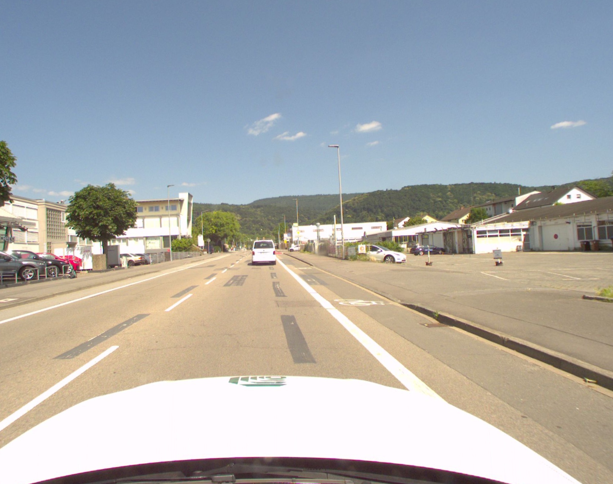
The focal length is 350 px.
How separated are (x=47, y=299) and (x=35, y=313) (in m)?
4.32

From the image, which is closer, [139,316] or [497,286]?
[139,316]

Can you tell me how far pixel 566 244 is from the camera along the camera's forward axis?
44.4 metres

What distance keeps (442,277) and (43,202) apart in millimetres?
48566

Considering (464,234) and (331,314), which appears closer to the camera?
(331,314)

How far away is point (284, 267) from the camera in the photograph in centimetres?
2369

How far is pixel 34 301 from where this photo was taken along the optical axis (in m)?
11.3

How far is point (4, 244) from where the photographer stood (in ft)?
79.2

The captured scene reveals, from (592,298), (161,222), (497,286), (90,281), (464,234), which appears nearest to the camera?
(592,298)

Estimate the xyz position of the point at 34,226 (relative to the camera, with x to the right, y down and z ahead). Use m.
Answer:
(-35.13, -1.91, 40.56)

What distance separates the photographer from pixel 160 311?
8.04 metres

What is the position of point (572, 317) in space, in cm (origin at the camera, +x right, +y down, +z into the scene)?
(427, 123, 658)

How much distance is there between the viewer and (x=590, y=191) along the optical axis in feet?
297

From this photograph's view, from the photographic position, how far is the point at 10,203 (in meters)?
13.4

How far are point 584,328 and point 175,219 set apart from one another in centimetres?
6837

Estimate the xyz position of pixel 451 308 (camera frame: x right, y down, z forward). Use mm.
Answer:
(2987, 1413, 8134)

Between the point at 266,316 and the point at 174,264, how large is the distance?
101ft

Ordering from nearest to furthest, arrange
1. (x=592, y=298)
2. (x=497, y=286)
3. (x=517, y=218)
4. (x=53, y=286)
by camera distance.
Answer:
(x=592, y=298)
(x=497, y=286)
(x=53, y=286)
(x=517, y=218)

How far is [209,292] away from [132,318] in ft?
13.8

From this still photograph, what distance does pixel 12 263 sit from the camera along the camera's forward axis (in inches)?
631

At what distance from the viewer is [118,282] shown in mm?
17460

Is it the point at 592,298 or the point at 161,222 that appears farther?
the point at 161,222

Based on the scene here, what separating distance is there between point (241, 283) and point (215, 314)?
256 inches
